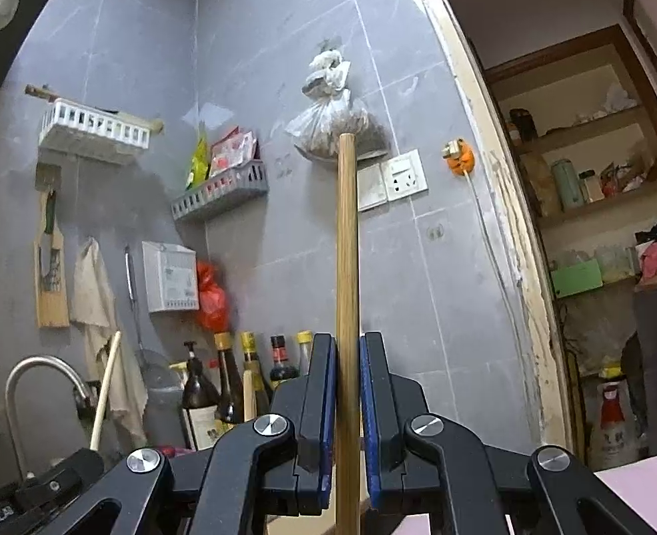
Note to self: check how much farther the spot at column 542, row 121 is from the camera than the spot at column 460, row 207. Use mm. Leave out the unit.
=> 1065
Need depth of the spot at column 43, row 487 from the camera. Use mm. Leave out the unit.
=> 133
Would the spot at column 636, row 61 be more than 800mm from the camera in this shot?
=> yep
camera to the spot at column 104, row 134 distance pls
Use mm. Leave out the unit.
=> 741
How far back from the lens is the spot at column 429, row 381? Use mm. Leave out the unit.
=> 746
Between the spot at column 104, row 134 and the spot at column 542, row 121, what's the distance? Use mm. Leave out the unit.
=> 1946
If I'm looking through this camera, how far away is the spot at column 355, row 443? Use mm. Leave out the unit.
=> 110
